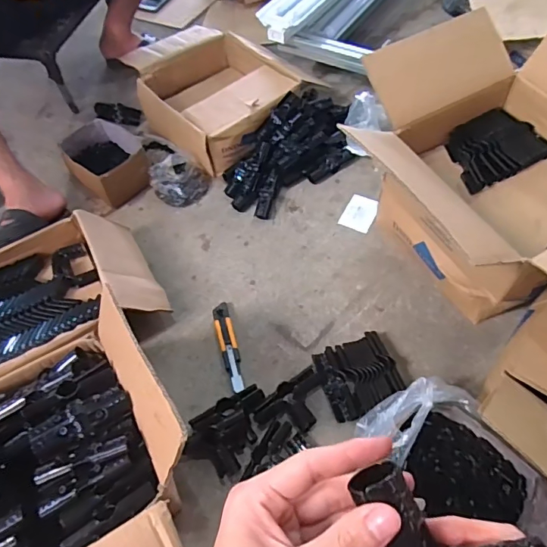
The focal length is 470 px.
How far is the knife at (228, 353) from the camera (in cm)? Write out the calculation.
Edge pixels: (218, 304), (239, 393)
Physical size parallel to the image plane ≈ 17.0 cm
Size in pixels = √((239 - 218)² + (393 - 304)²) = 91 px
Depth = focal length · physical size / size in pixels = 470 · 17.0 / 91 = 87.8 cm
